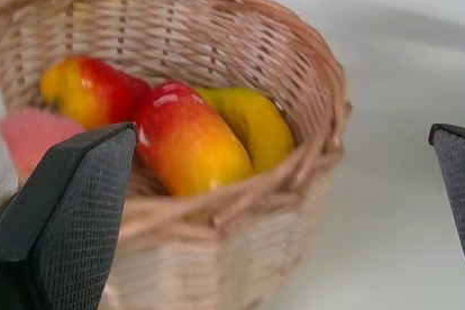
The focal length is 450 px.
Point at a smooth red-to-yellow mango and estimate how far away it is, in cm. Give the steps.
Location: (190, 147)
Opposite edges: (154, 171), (220, 117)
Apparent size = sqrt((220 - 154)^2 + (171 - 117)^2) = 85 px
Real size: about 4.5 cm
Depth = focal length * real size / apparent size = 450 * 4.5 / 85 = 23.8 cm
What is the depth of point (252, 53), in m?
0.291
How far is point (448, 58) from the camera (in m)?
0.441
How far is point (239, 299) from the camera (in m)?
0.194
